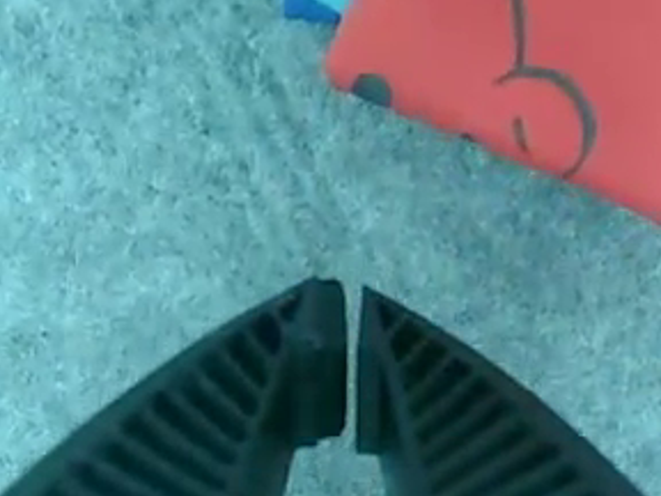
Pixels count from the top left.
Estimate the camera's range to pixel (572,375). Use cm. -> 26.9 cm.
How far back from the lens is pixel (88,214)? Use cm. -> The camera is 26.7 cm from pixel (88,214).
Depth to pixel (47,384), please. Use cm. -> Close to 27.5 cm.
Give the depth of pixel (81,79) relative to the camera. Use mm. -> Somewhere near 260 mm.
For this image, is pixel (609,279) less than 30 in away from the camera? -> yep
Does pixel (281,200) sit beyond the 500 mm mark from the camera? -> nope
